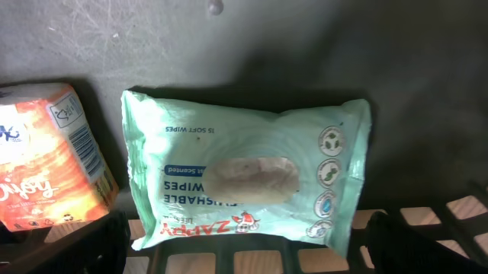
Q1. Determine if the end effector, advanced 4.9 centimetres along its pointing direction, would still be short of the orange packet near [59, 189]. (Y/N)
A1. N

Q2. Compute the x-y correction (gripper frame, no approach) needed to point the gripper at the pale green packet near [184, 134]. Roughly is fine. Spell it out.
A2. three centimetres left and two centimetres up

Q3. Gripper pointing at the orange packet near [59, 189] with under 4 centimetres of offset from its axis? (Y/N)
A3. N

